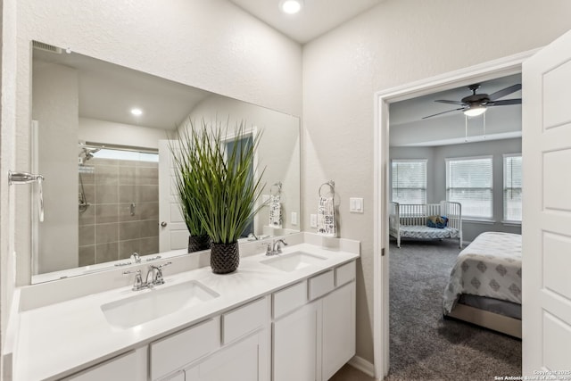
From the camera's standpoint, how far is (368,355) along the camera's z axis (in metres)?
1.93

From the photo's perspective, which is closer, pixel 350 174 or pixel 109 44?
pixel 109 44

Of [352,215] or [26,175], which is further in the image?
[352,215]

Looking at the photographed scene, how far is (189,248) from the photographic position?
163 centimetres

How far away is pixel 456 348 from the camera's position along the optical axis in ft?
7.21

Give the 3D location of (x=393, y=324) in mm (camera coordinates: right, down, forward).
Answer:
(1061, 1320, 2568)

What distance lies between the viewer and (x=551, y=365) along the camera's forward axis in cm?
117

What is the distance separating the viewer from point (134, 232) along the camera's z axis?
56.6 inches

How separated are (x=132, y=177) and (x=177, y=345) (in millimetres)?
914

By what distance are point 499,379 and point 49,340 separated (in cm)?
261

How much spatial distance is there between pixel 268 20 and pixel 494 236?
3962 millimetres

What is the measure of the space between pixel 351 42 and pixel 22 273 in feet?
7.83

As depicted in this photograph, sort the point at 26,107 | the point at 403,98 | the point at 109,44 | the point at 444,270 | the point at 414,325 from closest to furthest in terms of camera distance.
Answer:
the point at 26,107
the point at 109,44
the point at 403,98
the point at 414,325
the point at 444,270

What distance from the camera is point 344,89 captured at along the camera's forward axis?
6.74 ft

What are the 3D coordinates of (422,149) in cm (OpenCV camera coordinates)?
(354, -106, 673)

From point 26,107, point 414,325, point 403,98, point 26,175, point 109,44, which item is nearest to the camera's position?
point 26,175

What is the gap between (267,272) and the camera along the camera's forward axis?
1.58m

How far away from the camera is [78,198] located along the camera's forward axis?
125 cm

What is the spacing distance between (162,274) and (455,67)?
2074mm

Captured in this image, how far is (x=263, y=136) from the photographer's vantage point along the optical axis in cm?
205

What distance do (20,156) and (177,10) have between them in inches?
45.3

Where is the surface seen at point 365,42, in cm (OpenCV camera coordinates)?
(59, -110, 194)

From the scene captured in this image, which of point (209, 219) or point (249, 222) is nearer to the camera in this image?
point (209, 219)
